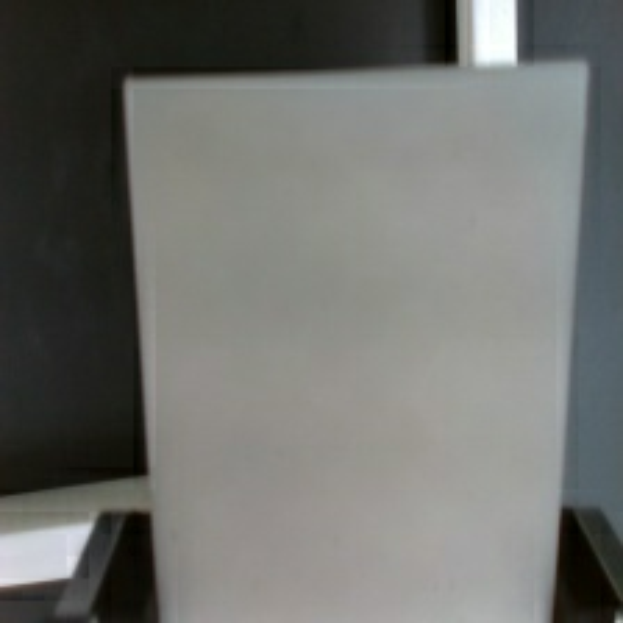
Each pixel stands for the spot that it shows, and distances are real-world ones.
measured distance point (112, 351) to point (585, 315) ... 11.5 inches.
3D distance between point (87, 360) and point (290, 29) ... 6.8 inches.
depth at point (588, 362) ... 10.7 inches.
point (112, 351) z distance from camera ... 11.0 inches.
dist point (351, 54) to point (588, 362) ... 7.1 inches.
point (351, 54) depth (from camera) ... 9.7 inches.
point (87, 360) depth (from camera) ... 11.0 inches.
